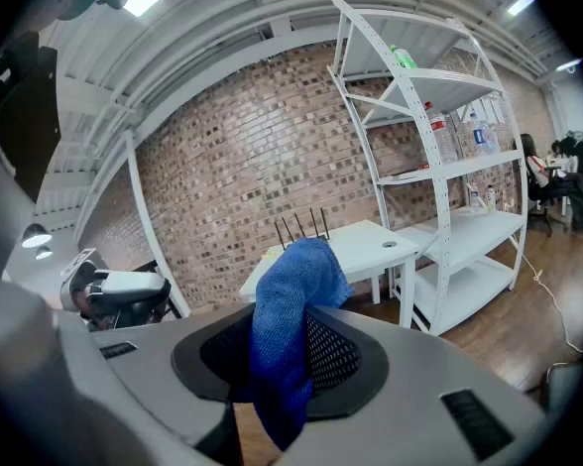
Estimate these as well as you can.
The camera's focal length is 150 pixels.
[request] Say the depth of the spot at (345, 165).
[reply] about 41.9 in
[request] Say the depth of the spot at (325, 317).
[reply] about 3.3 in
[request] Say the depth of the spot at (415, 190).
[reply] about 40.9 in
